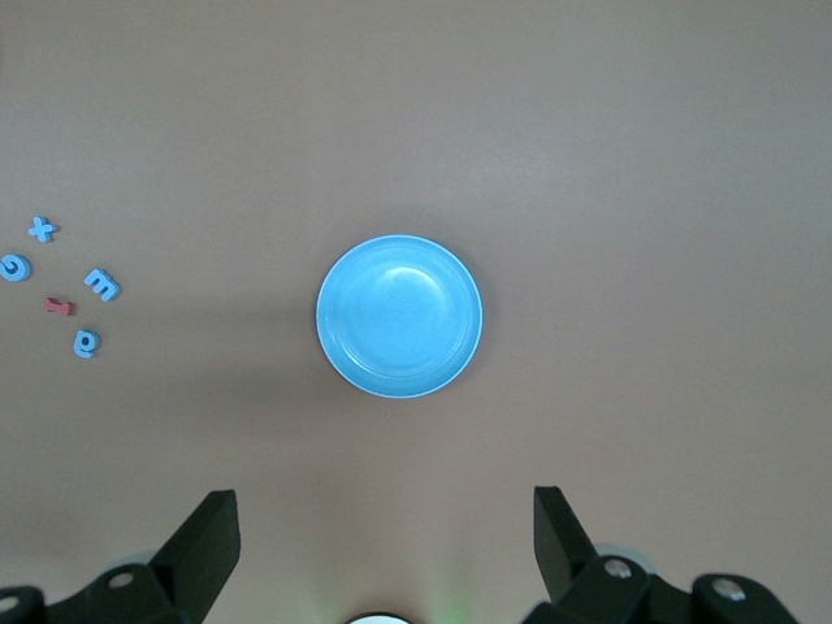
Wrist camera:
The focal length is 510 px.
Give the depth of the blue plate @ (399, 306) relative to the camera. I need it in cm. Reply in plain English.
From the lens, the blue plate @ (399, 306) is about 61.8cm away.
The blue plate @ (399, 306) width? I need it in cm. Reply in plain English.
The blue plate @ (399, 306) is approximately 19.6cm in width.
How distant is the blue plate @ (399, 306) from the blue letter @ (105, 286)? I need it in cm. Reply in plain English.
The distance separating the blue letter @ (105, 286) and the blue plate @ (399, 306) is roughly 36.2cm.
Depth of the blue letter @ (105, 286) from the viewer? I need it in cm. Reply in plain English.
The range from the camera to the blue letter @ (105, 286) is 61.3cm.
